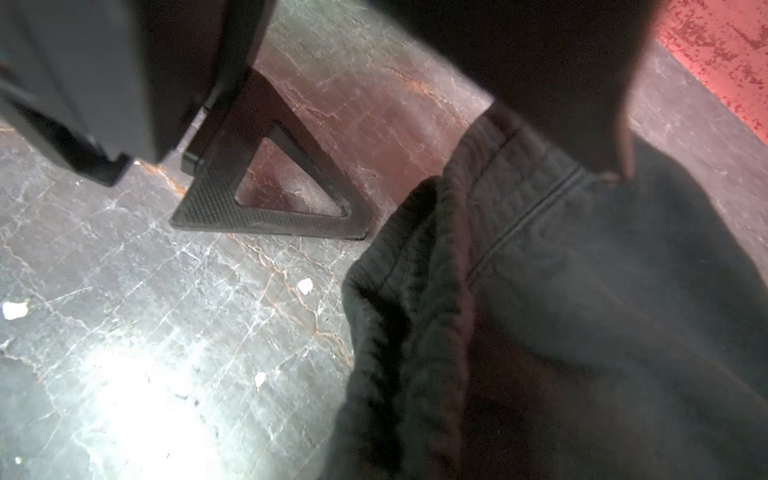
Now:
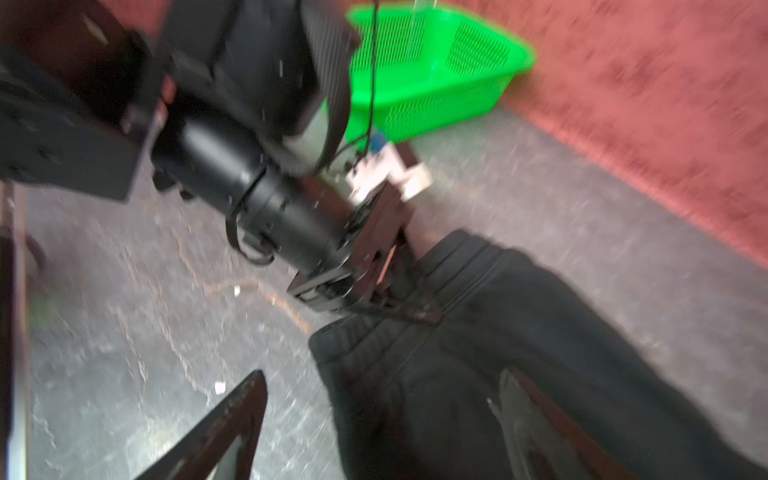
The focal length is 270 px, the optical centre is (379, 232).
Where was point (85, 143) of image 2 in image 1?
moved
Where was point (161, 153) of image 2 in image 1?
moved
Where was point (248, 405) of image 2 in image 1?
on the gripper
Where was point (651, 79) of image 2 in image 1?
out of view
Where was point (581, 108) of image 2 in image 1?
out of view
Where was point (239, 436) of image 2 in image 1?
on the gripper
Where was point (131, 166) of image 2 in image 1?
moved
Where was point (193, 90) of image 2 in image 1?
moved
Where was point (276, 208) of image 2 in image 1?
out of view
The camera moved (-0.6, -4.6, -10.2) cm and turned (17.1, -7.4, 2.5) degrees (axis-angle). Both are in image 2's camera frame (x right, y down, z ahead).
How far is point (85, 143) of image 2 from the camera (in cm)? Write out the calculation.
In image 1: it moved, so can't triangulate
Estimated depth ~ 9.6 cm
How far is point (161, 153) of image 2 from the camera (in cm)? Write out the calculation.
In image 1: it moved, so can't triangulate
Estimated depth ~ 12.9 cm
